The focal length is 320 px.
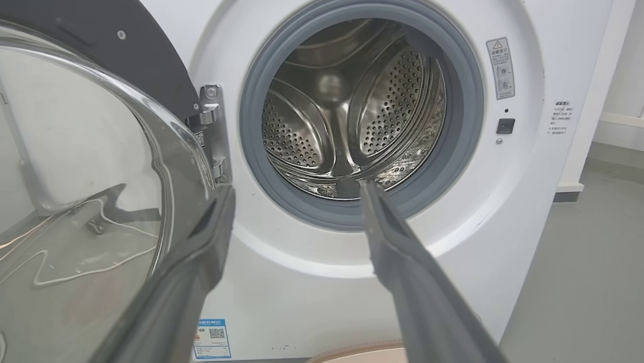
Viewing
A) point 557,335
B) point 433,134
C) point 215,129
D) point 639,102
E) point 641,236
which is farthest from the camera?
point 639,102

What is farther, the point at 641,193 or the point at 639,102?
the point at 639,102

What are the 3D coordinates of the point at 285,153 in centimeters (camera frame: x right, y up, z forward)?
(-9.9, 7.3, 85.5)

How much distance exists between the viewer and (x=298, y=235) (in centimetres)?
52.3

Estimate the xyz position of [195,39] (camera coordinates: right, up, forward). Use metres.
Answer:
(-0.153, 0.171, 0.373)

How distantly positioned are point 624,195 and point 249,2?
159.5 centimetres

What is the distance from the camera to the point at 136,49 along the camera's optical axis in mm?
277

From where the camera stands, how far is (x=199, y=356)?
1.989 feet

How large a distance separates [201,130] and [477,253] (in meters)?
0.471

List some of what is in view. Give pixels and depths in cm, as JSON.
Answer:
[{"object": "white washing machine", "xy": [307, 287], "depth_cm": 54.9}]

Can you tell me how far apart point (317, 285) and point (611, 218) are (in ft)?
3.896

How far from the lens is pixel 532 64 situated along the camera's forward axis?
0.428 meters

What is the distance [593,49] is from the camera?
16.27 inches

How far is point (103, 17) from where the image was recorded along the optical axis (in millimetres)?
245

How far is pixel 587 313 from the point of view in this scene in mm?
778

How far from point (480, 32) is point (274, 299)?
511 millimetres

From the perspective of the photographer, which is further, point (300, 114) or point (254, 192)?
point (300, 114)

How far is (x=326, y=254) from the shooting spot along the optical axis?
54.3 centimetres
